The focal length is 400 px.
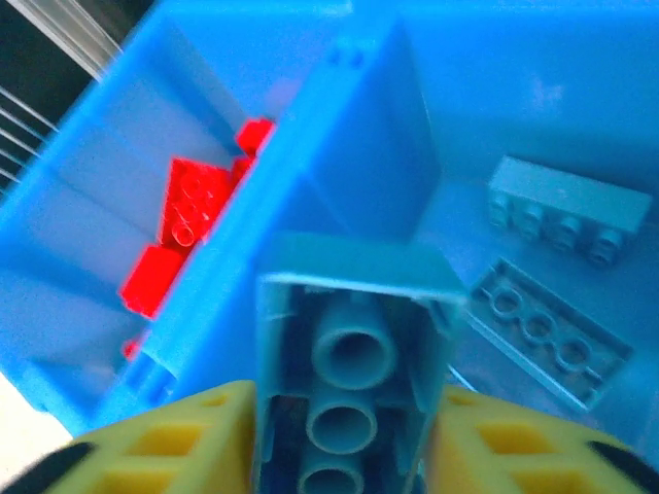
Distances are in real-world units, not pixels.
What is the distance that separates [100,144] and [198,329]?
0.156 meters

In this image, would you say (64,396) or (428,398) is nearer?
(428,398)

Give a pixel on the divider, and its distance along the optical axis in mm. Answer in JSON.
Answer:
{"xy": [309, 195], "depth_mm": 141}

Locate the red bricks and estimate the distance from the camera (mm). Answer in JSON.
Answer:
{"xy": [192, 221], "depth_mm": 255}

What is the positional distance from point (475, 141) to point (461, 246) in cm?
5.8

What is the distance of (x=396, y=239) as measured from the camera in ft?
0.702

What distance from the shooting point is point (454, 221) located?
227 mm

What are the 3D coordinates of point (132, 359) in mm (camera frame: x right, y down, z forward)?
(-64, 35, 129)

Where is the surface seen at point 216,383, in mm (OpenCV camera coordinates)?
(-36, 42, 126)

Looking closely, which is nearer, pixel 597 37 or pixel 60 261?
pixel 597 37

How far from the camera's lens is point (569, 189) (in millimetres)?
178

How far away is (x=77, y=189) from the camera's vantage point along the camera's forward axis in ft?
0.721

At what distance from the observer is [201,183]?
9.95 inches

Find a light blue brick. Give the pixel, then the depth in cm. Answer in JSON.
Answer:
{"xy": [350, 350], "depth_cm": 7.6}

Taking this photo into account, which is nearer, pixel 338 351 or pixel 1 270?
pixel 338 351

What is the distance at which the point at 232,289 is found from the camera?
12.7 cm

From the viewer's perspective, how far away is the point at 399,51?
0.159 m

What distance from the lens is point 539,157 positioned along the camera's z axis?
0.176 m

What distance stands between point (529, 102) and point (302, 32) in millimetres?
103

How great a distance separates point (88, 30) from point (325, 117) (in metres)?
0.449
